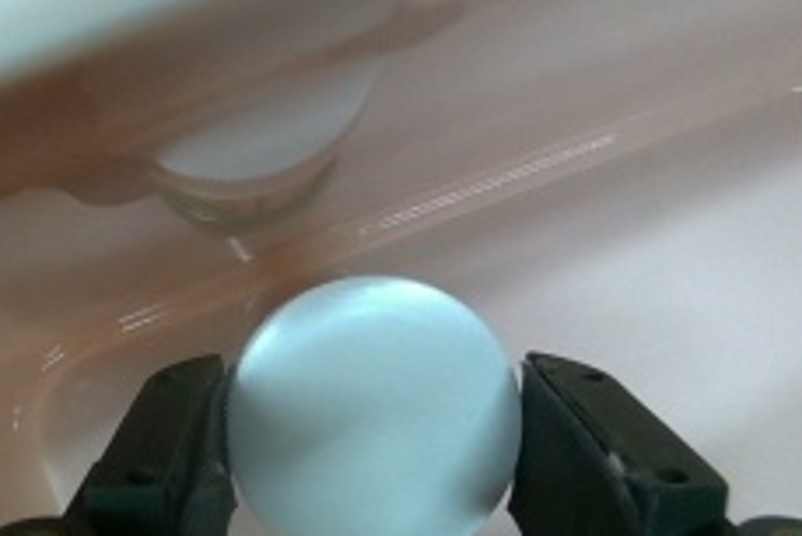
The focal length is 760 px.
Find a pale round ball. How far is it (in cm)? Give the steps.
Location: (376, 422)
Opposite edges: (229, 425), (520, 425)
Size in the image = 520 - 229 = 291 px
Actual size ≈ 3.7 cm
Depth = focal length · actual size / size in the image = 760 · 3.7 / 291 = 9.7 cm
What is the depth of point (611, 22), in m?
0.15
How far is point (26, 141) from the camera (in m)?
0.15
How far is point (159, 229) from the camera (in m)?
0.15
